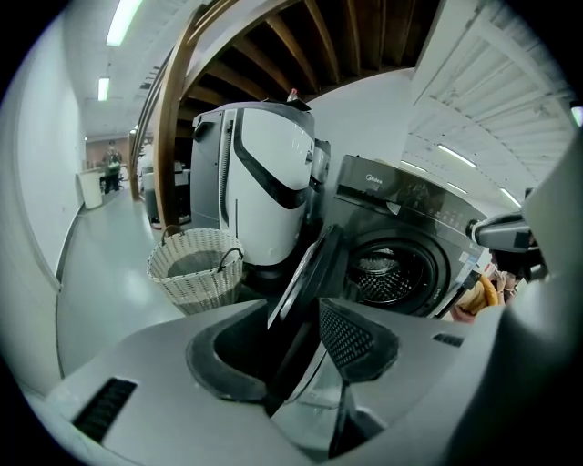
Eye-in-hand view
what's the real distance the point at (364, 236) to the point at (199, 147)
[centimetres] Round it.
87 centimetres
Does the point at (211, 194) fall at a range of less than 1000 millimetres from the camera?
Yep
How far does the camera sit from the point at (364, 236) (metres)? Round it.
0.40 metres
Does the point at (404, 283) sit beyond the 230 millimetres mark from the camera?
Yep
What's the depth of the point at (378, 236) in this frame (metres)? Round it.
0.38 metres
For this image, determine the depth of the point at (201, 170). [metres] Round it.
0.62 metres
